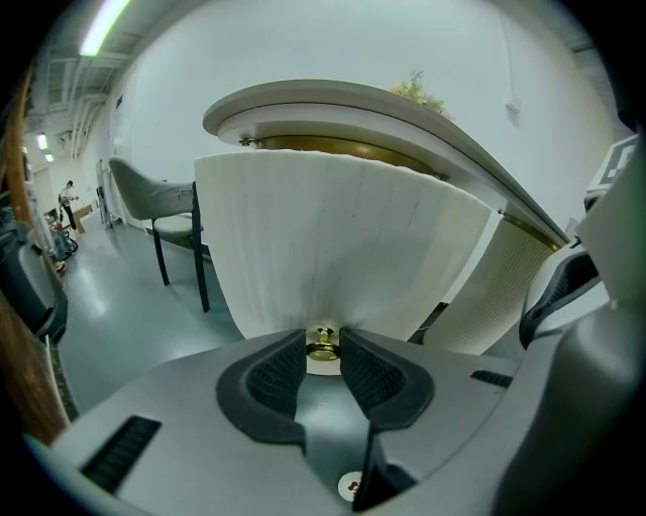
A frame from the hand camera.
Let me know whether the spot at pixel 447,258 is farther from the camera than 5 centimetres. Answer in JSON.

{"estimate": true}

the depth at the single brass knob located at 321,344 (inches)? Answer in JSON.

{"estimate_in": 4}

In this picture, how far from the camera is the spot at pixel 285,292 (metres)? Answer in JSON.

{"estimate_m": 0.11}

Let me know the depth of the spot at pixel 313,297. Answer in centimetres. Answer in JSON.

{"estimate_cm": 11}

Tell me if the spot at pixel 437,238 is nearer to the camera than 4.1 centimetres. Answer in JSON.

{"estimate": false}

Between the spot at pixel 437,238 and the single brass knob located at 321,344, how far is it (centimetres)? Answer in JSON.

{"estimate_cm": 11}

